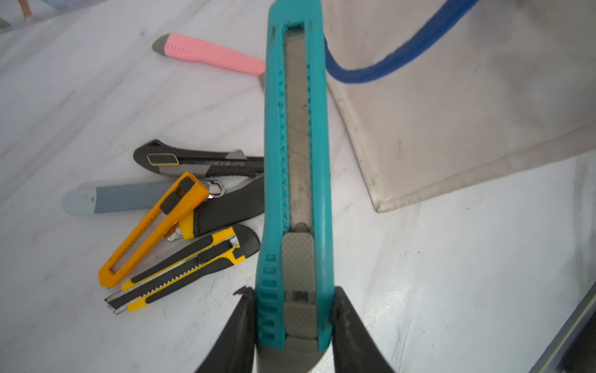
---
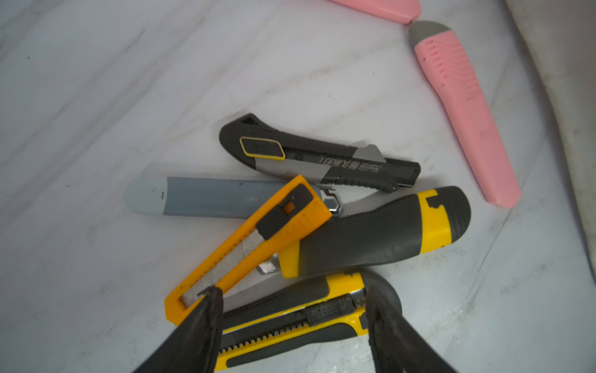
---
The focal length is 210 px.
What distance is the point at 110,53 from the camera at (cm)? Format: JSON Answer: {"answer_cm": 18.9}
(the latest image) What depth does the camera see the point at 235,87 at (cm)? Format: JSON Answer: {"answer_cm": 18.3}
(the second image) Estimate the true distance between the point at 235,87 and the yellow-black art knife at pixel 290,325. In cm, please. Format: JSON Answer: {"answer_cm": 18.2}
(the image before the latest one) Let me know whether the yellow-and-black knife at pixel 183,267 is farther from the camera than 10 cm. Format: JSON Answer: {"answer": true}
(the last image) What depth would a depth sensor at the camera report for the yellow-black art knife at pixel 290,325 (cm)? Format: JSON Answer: {"answer_cm": 14.7}
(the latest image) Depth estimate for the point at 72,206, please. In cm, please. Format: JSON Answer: {"answer_cm": 16.8}
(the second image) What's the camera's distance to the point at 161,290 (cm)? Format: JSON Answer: {"answer_cm": 15.8}
